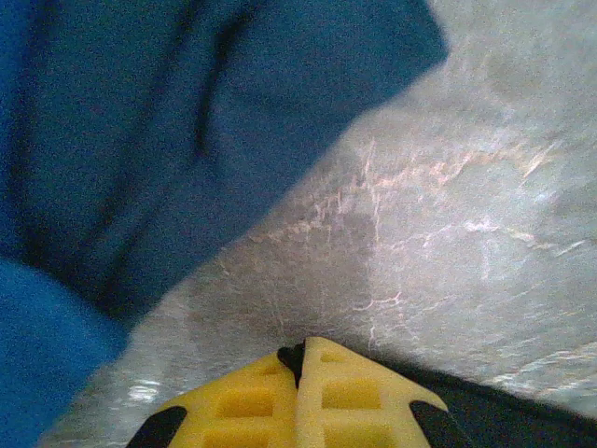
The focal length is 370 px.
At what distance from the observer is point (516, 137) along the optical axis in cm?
9.6

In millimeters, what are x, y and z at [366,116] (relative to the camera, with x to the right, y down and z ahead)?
(19, -28, 94)

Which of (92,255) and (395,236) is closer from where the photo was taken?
(92,255)

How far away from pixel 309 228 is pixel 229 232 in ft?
0.083

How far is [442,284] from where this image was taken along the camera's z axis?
0.105 meters

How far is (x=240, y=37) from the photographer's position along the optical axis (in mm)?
66

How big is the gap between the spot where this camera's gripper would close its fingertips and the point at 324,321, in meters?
0.016

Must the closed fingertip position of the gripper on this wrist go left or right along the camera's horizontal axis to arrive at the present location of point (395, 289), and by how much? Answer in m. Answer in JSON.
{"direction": "right", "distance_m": 0.028}

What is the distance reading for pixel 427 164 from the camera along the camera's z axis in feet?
0.319

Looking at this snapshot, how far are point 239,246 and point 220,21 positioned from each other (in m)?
0.055

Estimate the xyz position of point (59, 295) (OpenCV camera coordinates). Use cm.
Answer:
(-4.1, 1.2, 6.4)

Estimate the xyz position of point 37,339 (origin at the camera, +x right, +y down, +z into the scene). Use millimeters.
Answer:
(-47, 21, 66)

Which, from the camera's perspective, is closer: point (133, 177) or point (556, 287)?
point (133, 177)

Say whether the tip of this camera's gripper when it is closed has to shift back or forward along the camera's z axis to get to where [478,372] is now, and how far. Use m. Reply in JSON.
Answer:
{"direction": "forward", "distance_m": 0.018}

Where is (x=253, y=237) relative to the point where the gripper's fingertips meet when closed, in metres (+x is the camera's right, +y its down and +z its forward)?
(-0.012, -0.031, 0.006)

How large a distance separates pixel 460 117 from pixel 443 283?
0.150 ft

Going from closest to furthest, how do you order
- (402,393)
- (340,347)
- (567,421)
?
(402,393), (340,347), (567,421)

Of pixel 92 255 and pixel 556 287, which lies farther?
pixel 556 287

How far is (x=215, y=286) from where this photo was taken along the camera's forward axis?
0.102 meters

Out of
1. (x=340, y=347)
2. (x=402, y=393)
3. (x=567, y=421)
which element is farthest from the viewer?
(x=567, y=421)

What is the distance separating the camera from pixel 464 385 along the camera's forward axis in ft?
0.369

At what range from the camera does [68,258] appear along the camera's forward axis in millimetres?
71

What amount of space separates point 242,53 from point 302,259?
55 mm

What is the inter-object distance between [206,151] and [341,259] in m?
0.048

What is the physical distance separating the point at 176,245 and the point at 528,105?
9.5 centimetres

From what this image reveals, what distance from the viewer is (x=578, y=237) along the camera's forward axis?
0.103 m

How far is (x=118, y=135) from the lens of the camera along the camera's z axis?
0.065 m
